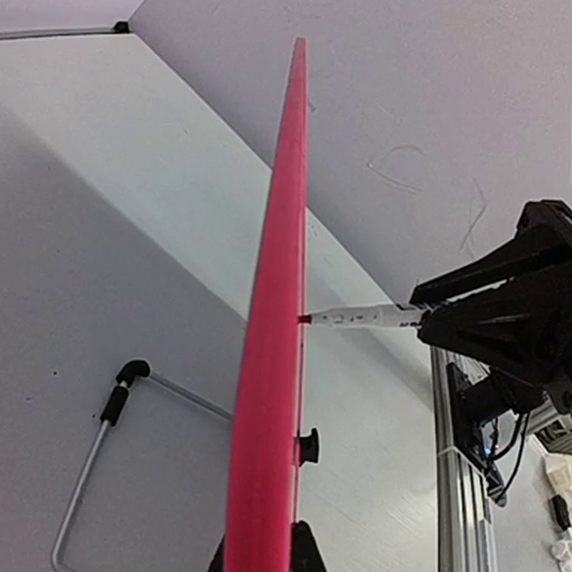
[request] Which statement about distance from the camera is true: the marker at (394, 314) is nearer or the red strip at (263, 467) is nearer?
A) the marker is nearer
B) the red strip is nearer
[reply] B
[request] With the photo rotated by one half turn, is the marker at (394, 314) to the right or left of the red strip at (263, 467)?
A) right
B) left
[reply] B
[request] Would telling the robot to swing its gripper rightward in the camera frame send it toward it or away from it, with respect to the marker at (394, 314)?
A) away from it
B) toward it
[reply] B
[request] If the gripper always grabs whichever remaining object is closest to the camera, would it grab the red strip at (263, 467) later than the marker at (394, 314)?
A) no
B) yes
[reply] A
